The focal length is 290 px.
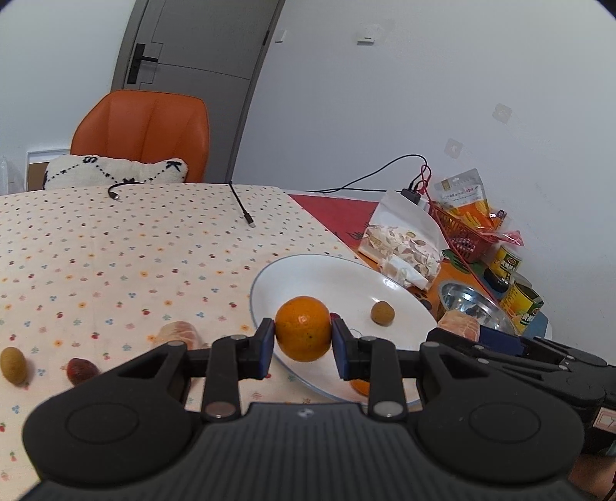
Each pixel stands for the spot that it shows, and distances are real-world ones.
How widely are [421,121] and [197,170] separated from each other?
73.6 centimetres

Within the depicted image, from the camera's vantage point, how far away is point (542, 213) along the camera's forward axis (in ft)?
1.869

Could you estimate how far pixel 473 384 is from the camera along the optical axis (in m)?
0.062

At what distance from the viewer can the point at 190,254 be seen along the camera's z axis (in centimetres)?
33.3

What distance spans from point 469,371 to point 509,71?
0.945 m

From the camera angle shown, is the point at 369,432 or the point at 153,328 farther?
the point at 153,328

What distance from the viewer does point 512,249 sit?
63.6cm

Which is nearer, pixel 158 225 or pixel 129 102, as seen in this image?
pixel 158 225

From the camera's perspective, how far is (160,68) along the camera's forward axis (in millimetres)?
1180

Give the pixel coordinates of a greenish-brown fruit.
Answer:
[13, 364]

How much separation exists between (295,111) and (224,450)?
1.489 metres

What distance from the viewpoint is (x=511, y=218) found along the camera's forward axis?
0.646m

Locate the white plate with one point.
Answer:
(315,275)

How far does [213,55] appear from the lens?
131.3 centimetres

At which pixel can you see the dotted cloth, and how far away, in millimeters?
(115, 250), 288 millimeters

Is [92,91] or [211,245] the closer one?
[211,245]

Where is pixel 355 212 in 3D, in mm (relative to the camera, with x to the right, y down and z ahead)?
(123, -108, 684)

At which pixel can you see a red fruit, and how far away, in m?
(81,370), 0.140 m

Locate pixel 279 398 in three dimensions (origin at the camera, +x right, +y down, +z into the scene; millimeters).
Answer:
(-21, 112, 208)

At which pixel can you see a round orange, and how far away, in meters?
[303,327], 0.145 meters

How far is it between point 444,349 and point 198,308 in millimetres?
232

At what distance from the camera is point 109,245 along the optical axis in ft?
0.962

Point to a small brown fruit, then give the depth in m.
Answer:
(382, 313), 0.310 m
